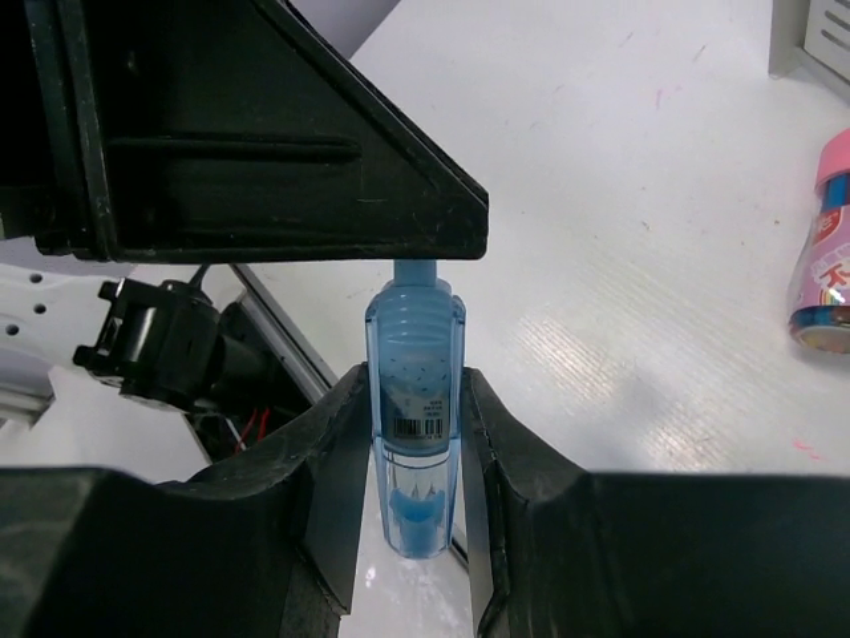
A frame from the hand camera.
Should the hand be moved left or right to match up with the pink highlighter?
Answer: Right
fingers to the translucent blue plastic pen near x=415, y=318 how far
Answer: About 2.5 cm
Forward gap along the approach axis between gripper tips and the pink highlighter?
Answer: About 8.2 cm
